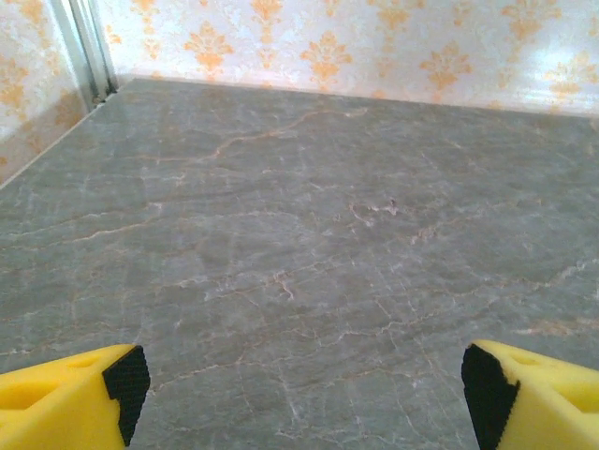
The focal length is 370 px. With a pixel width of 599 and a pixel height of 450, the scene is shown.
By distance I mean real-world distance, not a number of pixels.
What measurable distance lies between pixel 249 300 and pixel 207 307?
2.4 cm

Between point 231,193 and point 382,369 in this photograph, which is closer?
point 382,369

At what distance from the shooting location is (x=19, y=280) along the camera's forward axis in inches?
8.50

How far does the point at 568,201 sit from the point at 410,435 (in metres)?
0.25

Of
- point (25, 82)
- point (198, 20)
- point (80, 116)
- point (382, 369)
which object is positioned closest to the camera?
point (382, 369)

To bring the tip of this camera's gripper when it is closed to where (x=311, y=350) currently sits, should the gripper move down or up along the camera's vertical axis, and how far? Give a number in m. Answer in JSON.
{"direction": "down", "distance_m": 0.030}

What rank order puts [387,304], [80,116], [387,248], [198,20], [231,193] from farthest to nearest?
1. [80,116]
2. [198,20]
3. [231,193]
4. [387,248]
5. [387,304]

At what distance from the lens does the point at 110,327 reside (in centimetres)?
19.5

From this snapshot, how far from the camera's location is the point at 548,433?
0.200 feet

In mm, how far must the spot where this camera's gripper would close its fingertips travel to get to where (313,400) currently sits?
91

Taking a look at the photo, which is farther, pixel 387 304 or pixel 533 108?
pixel 533 108

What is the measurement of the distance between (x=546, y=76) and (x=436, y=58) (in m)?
0.13

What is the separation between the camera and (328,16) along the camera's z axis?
0.41 m

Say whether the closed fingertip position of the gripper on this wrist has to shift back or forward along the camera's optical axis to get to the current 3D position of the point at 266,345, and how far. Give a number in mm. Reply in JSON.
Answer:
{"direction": "forward", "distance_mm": 98}

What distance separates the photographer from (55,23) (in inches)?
15.60

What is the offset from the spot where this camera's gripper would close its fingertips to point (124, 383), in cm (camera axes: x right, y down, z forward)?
(-4.2, 0.3, -0.5)

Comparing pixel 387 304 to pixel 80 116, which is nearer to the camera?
pixel 387 304

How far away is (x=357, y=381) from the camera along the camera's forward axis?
179 millimetres

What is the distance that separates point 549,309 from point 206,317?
200mm

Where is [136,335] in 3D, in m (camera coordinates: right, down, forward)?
(-0.084, 0.057, 0.192)

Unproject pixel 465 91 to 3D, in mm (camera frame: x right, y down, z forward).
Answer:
(207, -163, 442)

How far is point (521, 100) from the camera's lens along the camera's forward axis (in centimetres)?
44.1

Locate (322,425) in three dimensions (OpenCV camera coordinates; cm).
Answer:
(1.2, 8.9, 16.3)

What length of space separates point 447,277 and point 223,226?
0.503 ft

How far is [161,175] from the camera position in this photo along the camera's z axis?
30.3cm

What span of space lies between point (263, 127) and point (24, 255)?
23.5 cm

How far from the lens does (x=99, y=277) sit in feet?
0.72
